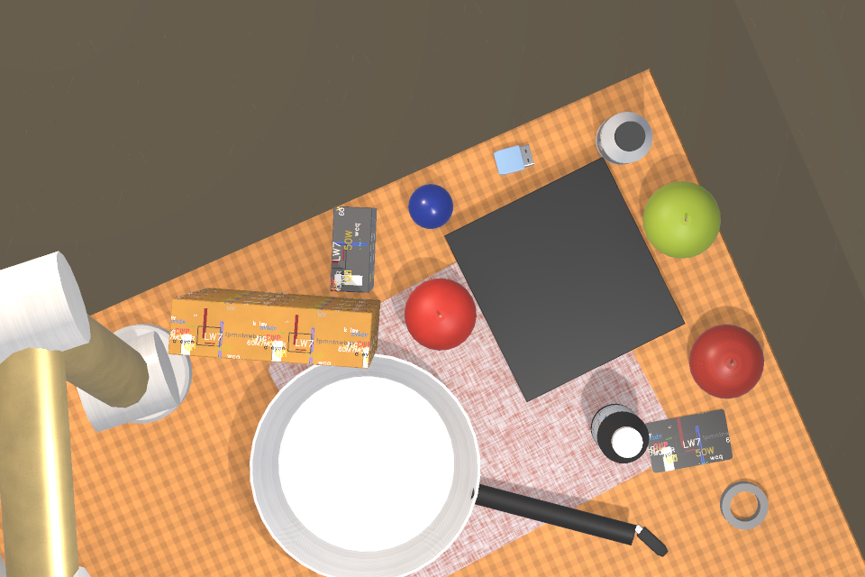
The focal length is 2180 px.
Where along the depth axis is the plug at pixel x=651, y=541, counting from the camera? A rough figure will do.
Answer: 2.3 m
Which is closer to where the photo was taken from, the box at pixel x=275, y=327 or the pan at pixel x=379, y=472?
Answer: The box
What depth would a depth sensor at the camera report for the bottle at pixel x=619, y=434? A rough figure will do.
Answer: 2.2 m
Estimate the camera's range to the spot at x=368, y=340. A rough figure will do.
Answer: 2.0 m
farther from camera: the spot at x=294, y=77 than the spot at x=719, y=432? Return a boolean.
Answer: True
Estimate the camera's range to the spot at x=511, y=170. A rough figure will do.
Answer: 2.3 m
The spot at x=649, y=337 closer than 1.3 m to the lens? Return a boolean.
Answer: False
